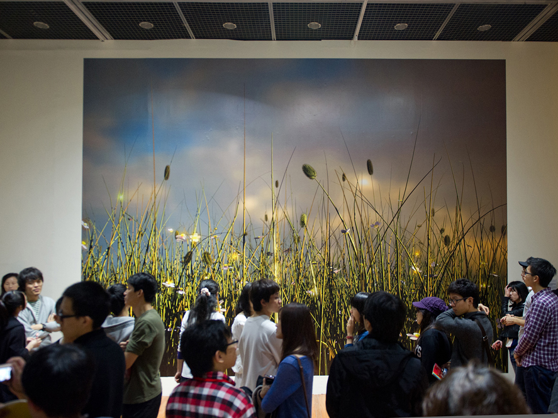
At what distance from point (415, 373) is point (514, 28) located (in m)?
4.11

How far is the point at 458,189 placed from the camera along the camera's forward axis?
4587 mm

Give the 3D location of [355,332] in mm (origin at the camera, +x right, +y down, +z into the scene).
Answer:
(502, 814, 2825)

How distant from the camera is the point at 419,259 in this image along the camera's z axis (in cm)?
449

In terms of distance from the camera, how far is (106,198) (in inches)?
179

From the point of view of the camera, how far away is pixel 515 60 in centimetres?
464

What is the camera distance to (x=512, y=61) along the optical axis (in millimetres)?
4643

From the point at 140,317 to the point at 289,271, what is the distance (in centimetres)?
231

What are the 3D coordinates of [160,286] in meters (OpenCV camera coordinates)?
(-1.24, 0.81, 4.44)

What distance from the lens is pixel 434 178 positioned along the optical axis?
4.58 m

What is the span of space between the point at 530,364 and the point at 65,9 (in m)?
5.01

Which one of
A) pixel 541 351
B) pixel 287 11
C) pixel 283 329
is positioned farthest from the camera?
pixel 287 11

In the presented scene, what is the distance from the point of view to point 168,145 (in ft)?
15.0

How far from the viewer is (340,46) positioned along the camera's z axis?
4.58m

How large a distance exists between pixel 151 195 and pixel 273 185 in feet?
4.27

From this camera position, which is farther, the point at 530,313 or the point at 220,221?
the point at 220,221

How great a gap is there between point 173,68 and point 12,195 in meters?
2.18

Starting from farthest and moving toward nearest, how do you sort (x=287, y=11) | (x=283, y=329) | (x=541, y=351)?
(x=287, y=11) > (x=541, y=351) > (x=283, y=329)

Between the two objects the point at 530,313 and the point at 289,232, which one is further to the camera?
the point at 289,232

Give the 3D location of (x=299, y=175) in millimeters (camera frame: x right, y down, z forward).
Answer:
(220, -354, 4551)

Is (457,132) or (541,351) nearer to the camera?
(541,351)

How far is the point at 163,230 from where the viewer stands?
178 inches

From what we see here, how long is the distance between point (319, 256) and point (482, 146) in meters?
2.12
